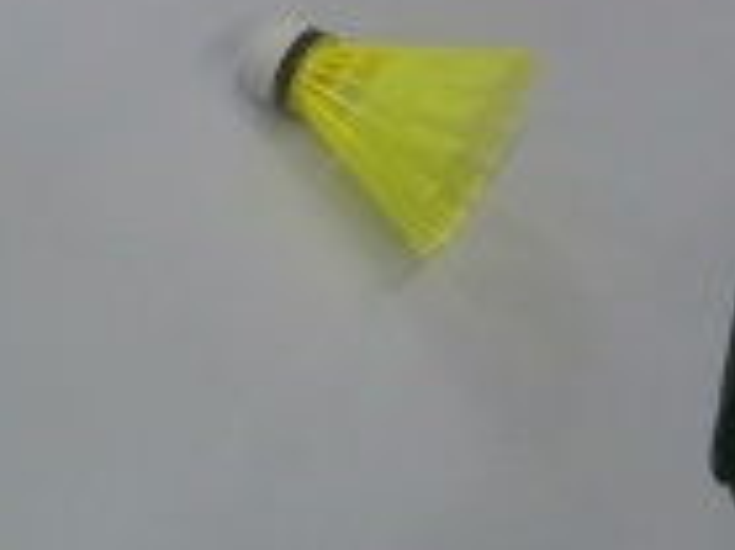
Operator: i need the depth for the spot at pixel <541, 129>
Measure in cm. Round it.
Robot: 40
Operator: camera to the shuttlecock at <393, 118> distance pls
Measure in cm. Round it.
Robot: 32
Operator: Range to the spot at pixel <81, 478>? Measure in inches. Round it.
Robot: 11
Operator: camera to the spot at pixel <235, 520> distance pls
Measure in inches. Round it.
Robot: 11
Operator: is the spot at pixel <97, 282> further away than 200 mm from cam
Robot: yes
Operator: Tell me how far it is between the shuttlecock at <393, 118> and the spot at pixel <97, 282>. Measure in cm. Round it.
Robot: 9
